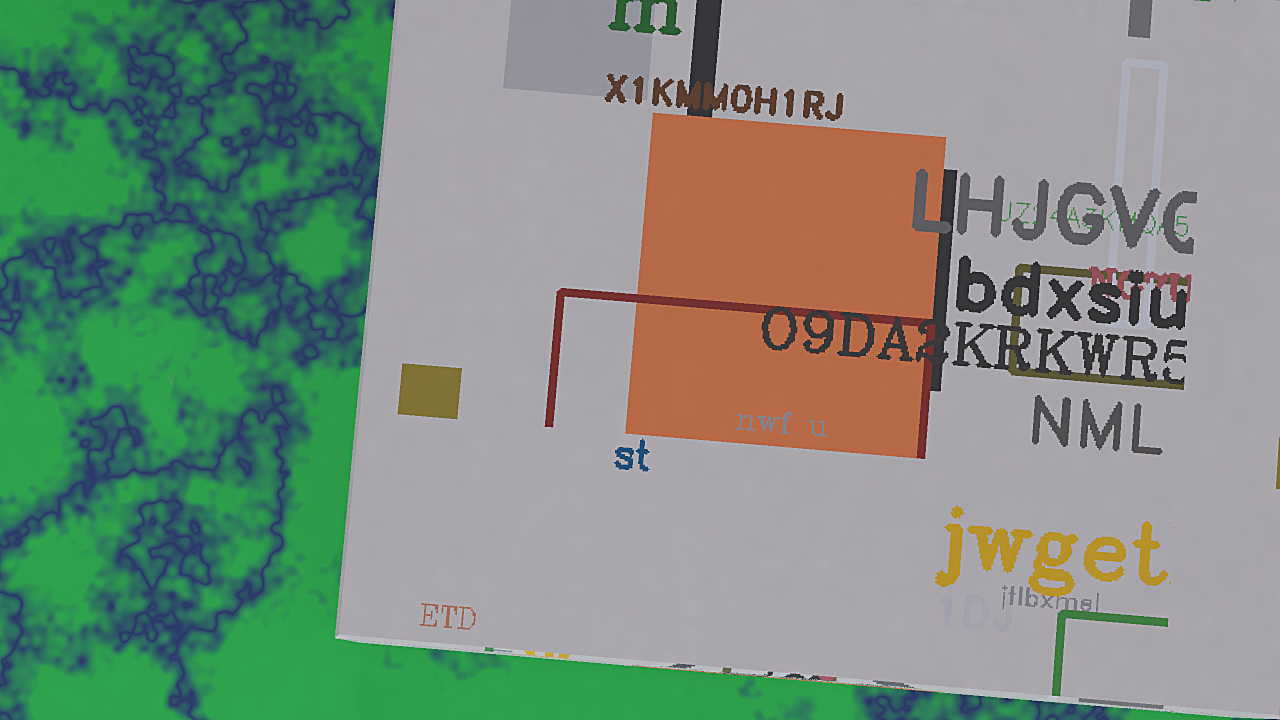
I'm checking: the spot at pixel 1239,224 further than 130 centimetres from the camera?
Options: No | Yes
No
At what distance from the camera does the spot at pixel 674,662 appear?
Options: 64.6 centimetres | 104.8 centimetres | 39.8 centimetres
64.6 centimetres
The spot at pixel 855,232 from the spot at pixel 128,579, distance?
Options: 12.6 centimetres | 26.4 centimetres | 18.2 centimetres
18.2 centimetres
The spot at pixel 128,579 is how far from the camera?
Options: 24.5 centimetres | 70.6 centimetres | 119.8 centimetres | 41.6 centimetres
70.6 centimetres
